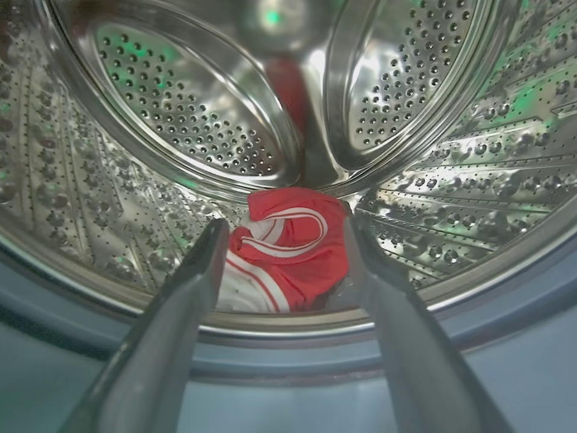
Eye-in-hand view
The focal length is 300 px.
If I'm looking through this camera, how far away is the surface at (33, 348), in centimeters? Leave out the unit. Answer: 12.8
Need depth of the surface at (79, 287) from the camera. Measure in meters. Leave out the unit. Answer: 0.162
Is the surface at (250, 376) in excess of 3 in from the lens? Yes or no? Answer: Yes
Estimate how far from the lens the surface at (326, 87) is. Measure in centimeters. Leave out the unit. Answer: 39.7
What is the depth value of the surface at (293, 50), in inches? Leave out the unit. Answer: 14.4
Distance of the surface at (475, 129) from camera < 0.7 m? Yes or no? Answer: Yes
